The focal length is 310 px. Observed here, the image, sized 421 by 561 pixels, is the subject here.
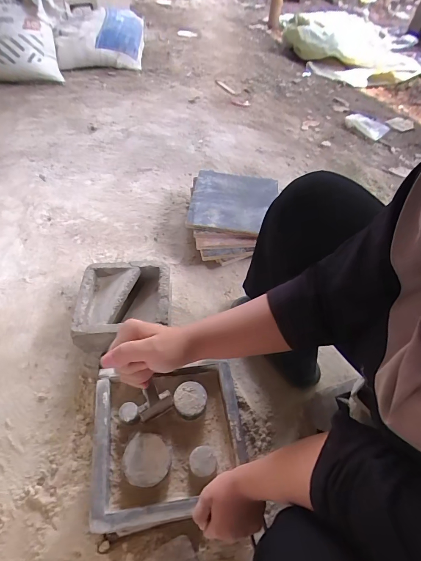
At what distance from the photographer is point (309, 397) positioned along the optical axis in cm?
68.0

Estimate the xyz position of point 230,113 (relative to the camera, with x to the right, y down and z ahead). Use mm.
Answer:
(96, -816, 1532)

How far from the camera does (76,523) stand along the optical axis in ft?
1.656

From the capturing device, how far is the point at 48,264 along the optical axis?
855mm

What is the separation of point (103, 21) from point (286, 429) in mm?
1957

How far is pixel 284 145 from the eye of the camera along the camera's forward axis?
1321 mm

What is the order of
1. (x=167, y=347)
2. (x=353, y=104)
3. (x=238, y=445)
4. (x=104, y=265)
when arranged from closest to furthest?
(x=167, y=347) < (x=238, y=445) < (x=104, y=265) < (x=353, y=104)

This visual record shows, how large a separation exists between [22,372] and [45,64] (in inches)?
54.65

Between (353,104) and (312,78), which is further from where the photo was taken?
(312,78)

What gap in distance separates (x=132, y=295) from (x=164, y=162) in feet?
2.177

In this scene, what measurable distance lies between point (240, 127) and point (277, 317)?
125.5cm

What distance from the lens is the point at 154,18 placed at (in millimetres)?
2142

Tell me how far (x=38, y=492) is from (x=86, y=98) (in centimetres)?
150.3

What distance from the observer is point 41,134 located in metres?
1.192

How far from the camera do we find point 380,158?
4.339ft

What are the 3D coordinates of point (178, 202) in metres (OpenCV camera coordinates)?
(-0.109, -0.261, 1.057)

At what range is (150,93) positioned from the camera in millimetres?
1559

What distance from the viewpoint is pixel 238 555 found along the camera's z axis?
1.727 ft

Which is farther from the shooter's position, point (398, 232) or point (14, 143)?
point (14, 143)

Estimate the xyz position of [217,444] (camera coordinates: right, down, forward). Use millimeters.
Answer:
(11, 281, 537)

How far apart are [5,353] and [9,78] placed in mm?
1347

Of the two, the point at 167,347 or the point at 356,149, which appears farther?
the point at 356,149

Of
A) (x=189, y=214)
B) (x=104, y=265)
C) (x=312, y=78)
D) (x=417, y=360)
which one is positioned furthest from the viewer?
(x=312, y=78)
